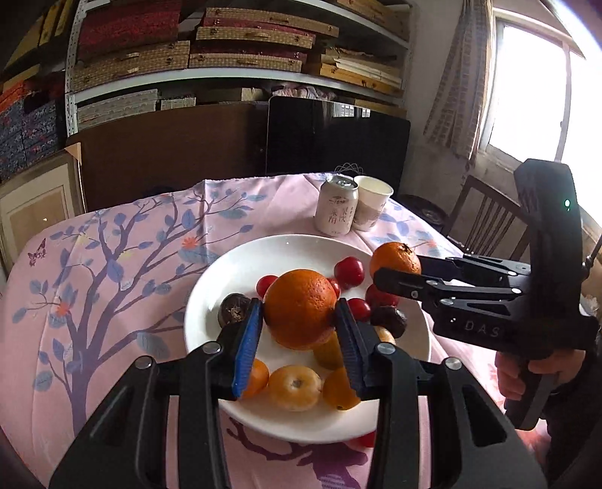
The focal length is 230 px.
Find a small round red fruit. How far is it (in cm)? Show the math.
Location: (350, 274)
Endpoints: (336, 279), (363, 266)
Size in the image = sqrt((363 - 336)^2 + (279 - 266)^2) = 30 px
Physical size ≈ 3.7 cm
Distance = focal length * physical size / size in the image = 230 * 3.7 / 30 = 28.4 cm
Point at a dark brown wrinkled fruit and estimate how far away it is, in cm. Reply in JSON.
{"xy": [233, 308], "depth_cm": 21.4}
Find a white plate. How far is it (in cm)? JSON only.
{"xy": [237, 270], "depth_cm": 26.6}
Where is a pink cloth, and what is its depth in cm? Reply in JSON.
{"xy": [122, 291], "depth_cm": 23.1}
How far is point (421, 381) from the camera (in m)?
0.062
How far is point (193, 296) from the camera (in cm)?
21.0
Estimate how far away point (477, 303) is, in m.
0.093
